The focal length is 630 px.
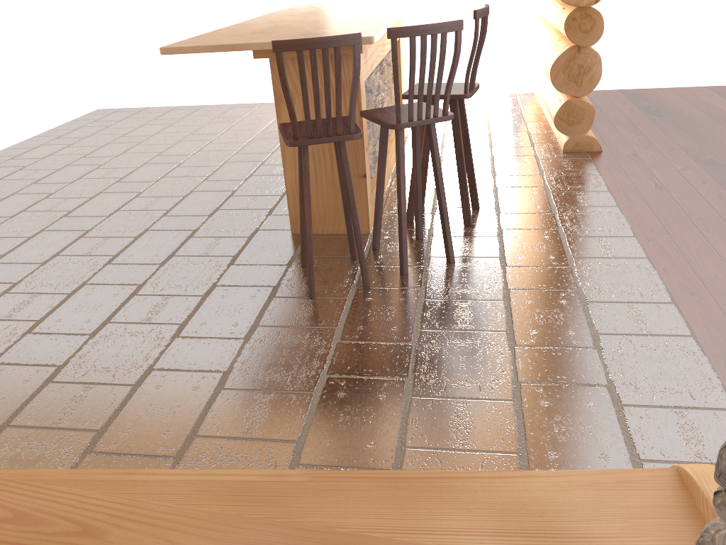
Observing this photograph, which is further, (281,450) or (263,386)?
(263,386)

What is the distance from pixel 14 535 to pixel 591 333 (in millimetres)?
2381

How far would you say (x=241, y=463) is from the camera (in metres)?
2.30

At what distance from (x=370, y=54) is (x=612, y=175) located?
213 cm

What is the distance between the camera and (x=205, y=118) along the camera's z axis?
769 centimetres

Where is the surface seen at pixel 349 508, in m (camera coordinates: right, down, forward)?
(-0.04, 0.68, 1.82)

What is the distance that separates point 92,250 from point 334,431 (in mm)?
2578

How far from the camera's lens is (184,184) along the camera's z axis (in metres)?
5.38

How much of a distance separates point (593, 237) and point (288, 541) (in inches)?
119

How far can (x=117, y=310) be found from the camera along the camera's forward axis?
3.42 meters

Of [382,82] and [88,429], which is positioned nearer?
[88,429]

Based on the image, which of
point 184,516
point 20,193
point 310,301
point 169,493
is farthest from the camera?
point 20,193

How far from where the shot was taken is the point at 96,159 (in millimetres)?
6313

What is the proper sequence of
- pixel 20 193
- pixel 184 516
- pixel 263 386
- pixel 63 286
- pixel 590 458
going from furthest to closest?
pixel 20 193, pixel 63 286, pixel 263 386, pixel 590 458, pixel 184 516

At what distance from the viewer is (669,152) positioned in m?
5.25

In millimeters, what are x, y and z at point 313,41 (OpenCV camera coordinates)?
(-218, -1023, 2787)

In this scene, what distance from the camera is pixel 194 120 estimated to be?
762cm

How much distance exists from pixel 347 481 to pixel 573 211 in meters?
2.95

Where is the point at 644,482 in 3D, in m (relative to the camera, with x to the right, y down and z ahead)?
(0.82, 0.61, 1.84)

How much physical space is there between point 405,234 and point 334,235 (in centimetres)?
78

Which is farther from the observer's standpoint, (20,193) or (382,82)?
(20,193)

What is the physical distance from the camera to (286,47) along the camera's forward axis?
9.15 feet

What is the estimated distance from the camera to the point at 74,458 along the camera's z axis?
2.38 meters
